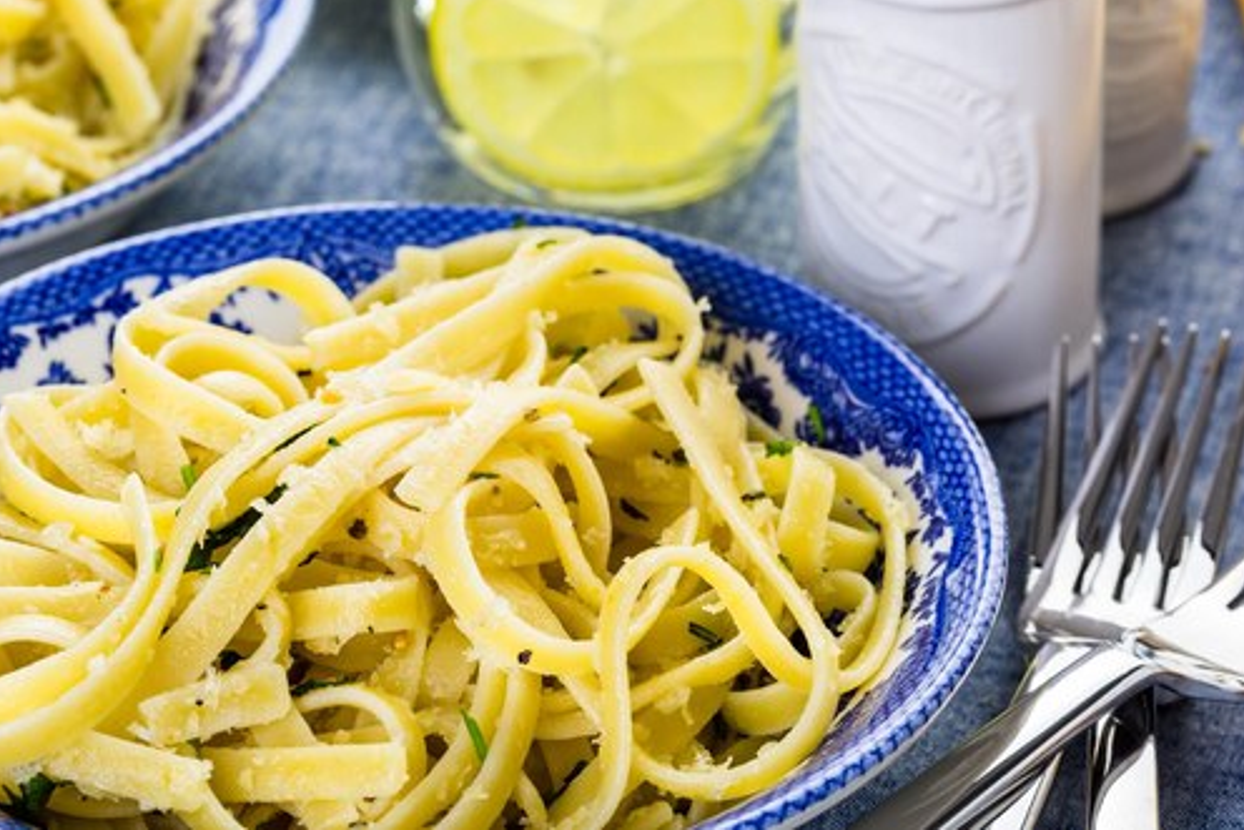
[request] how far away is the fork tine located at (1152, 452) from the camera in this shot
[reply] 0.485 m.
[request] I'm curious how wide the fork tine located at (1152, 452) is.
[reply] 0.004 m.
